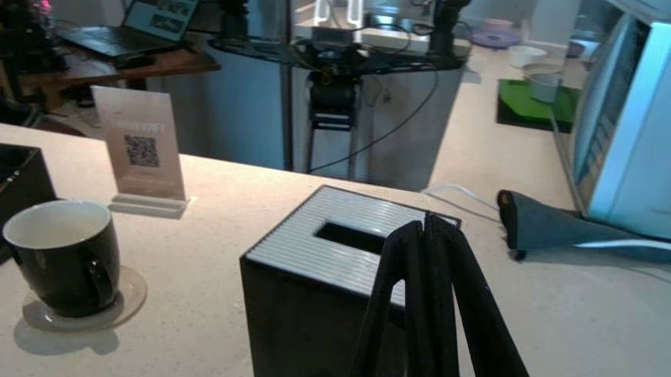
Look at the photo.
how long is the black cup near (64, 256) actually, not in the image
Measure in centimeters. Format: JSON
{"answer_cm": 12.1}

Checking: how far is the black cup near (64, 256) from my camera right now, in centimeters? Format: JSON
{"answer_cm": 44.8}

